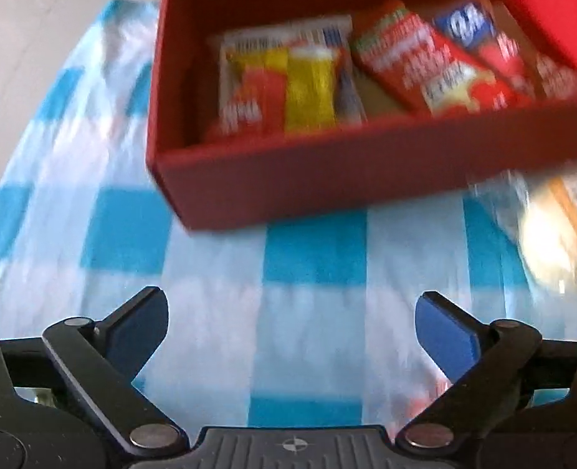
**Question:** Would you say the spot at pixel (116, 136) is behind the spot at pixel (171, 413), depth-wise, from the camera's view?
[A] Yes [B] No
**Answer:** [A] Yes

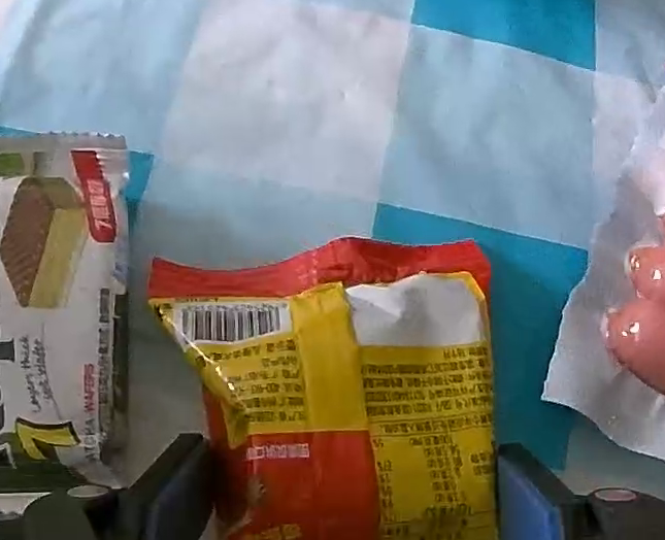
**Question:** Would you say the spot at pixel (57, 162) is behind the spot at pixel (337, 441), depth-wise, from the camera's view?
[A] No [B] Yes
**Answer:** [B] Yes

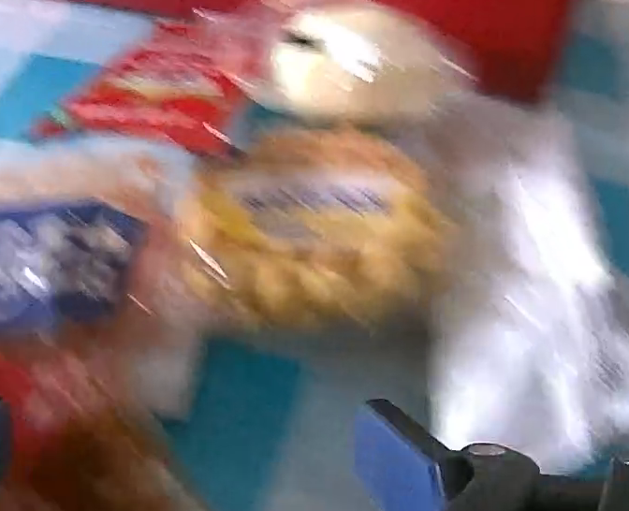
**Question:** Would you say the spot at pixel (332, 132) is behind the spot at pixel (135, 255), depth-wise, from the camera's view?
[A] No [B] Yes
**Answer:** [B] Yes

